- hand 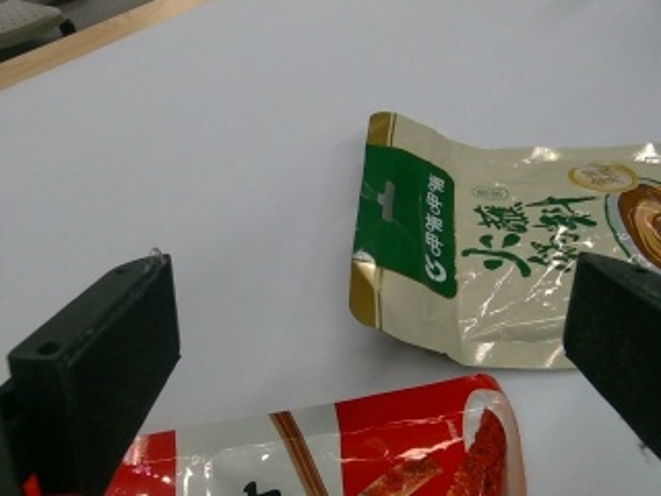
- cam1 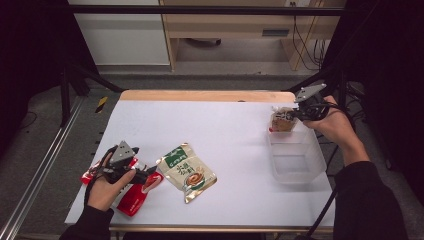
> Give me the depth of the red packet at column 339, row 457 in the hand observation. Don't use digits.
One hundred forty-three millimetres
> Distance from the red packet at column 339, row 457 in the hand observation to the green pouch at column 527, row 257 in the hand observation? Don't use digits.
One hundred sixteen millimetres
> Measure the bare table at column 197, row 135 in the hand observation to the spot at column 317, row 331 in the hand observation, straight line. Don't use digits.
One hundred fifty-two millimetres
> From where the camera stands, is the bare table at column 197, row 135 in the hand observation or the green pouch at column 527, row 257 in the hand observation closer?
The green pouch
